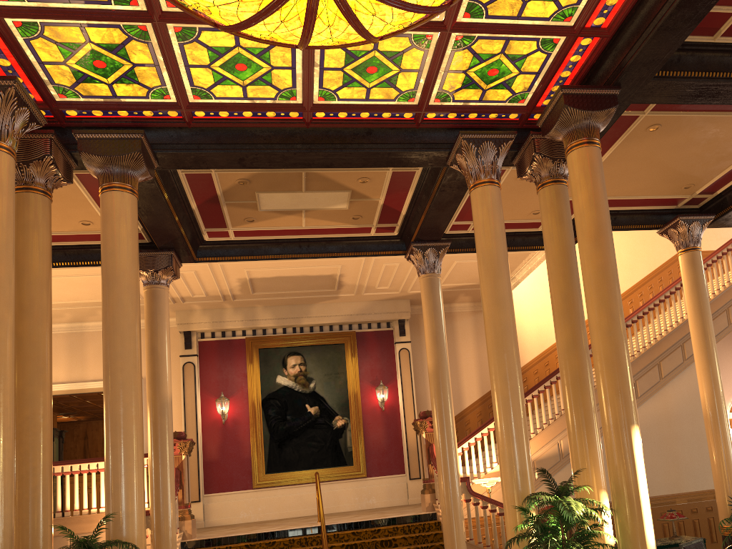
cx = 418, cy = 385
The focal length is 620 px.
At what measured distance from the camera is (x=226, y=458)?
545 inches

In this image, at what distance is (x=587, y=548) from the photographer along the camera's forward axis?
584 centimetres

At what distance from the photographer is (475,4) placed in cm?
542

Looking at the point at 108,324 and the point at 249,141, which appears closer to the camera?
the point at 108,324

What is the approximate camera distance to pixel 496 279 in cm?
685

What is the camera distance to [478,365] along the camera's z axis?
1545 centimetres

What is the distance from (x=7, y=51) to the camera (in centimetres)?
540

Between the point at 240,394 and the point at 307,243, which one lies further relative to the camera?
the point at 240,394

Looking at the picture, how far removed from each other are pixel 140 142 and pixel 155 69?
2.47ft

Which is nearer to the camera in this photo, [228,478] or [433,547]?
[433,547]

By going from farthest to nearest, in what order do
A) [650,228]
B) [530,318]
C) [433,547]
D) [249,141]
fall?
[530,318] > [650,228] > [433,547] > [249,141]

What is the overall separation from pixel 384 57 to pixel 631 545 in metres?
5.23

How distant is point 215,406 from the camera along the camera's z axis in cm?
1397

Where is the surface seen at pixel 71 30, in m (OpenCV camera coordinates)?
(-2.94, -2.99, 5.24)

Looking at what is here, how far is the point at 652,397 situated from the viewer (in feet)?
39.4

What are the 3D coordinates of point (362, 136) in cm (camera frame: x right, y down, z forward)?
(-63, -284, 708)

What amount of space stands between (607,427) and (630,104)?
3533mm

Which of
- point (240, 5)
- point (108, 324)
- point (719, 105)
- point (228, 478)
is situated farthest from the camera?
point (228, 478)

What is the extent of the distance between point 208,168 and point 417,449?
873 cm

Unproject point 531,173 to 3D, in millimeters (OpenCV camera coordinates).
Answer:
(1337, -2494, 7316)

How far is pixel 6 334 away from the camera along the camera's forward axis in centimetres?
520

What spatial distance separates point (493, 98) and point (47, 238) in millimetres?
4854

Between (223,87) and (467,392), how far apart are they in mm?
10175
